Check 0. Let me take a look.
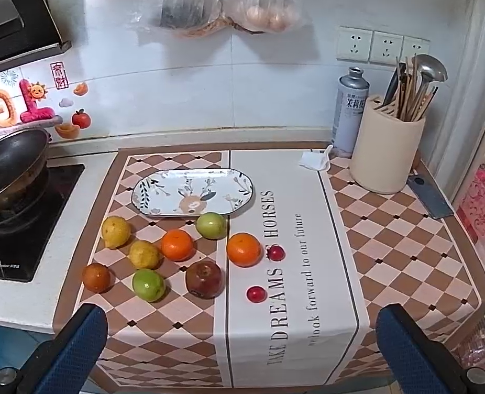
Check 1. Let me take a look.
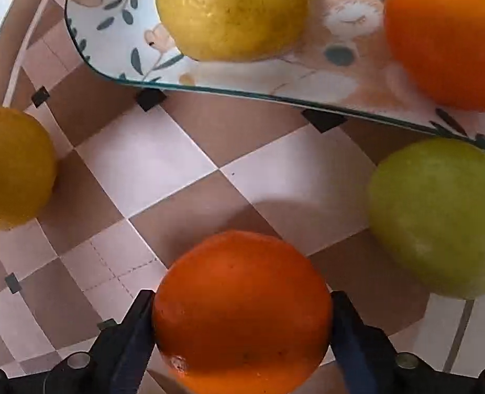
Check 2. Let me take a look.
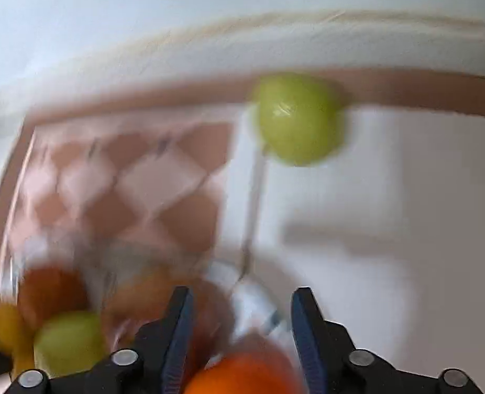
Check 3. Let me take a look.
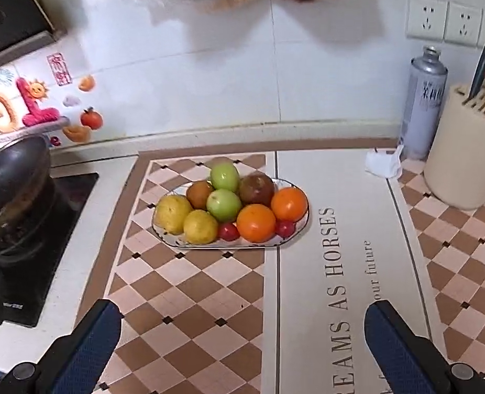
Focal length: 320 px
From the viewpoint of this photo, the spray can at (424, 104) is 54.0 centimeters away.
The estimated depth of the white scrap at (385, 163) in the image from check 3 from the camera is 62.1 centimeters.
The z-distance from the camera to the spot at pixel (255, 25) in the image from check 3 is 54.4 centimeters.
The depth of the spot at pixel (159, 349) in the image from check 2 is 8.5 centimeters.
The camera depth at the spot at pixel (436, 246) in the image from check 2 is 16.4 centimeters.
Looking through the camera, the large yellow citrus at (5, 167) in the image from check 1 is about 11.2 centimeters away.
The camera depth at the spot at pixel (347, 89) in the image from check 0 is 72.7 centimeters.
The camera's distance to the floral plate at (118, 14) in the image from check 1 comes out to 14.1 centimeters.
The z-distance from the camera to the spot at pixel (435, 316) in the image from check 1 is 11.6 centimeters.
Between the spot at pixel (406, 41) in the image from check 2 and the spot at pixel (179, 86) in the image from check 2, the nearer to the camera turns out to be the spot at pixel (406, 41) in the image from check 2.
